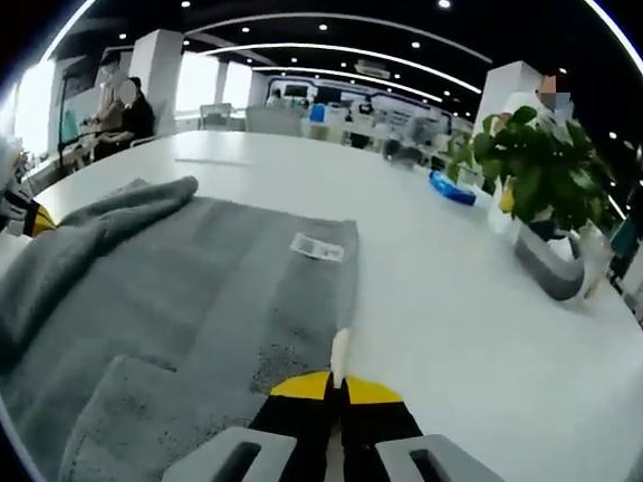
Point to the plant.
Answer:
(536, 163)

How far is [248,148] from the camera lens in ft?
2.071

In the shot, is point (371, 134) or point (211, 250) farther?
point (371, 134)

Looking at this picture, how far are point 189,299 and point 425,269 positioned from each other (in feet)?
0.713

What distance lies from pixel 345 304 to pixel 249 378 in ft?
0.262

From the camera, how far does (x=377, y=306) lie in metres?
0.171

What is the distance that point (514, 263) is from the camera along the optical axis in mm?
294

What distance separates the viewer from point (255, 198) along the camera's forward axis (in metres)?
0.314

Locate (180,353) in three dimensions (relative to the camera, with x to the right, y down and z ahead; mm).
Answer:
(-77, 58, 100)

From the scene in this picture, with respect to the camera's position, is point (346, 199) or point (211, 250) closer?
point (211, 250)

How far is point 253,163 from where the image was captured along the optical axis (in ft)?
1.587

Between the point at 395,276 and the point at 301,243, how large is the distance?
0.297 feet

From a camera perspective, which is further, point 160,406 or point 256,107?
point 256,107

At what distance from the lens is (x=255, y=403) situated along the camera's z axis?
8.8 centimetres

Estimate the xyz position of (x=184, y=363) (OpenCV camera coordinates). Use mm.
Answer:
(-73, 61, 96)

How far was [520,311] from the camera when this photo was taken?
18.7 centimetres

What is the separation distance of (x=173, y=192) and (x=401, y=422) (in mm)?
292

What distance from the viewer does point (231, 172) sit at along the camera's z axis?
1.345 ft
